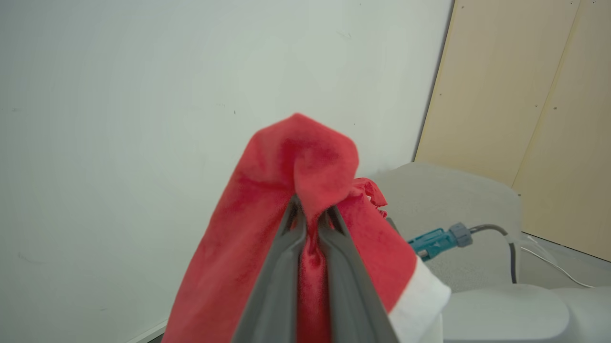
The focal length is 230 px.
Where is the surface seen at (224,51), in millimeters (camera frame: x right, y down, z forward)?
(-182, -290, 510)

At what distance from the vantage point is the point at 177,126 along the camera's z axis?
0.485 m

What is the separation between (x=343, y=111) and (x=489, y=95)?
2.731 ft

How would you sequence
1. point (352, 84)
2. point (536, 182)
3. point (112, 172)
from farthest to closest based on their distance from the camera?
point (536, 182) > point (352, 84) > point (112, 172)

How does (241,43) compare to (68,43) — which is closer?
(68,43)

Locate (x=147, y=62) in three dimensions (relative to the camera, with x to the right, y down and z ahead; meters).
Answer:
(-0.290, -0.218, 0.412)

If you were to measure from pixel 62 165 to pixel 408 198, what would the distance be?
86.1 centimetres

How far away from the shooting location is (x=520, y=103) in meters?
1.084

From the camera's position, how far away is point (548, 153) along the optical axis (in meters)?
1.130

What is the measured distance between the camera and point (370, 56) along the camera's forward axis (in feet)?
3.014

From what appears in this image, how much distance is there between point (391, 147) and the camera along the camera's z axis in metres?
1.353

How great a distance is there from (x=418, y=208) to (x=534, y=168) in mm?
978

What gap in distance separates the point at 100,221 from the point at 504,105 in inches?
63.31

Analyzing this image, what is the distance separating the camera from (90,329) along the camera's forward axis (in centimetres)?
45.8

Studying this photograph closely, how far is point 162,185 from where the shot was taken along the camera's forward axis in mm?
494

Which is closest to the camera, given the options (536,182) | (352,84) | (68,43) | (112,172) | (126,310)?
(68,43)

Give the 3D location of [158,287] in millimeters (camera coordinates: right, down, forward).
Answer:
(-357, 259, 551)

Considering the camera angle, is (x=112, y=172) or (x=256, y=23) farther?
(x=256, y=23)

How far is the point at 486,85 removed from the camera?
1142 mm

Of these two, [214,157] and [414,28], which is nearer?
[214,157]

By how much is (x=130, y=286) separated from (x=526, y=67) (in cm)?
169.7

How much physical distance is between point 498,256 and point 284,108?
681 millimetres

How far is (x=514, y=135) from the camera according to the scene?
1.162 meters
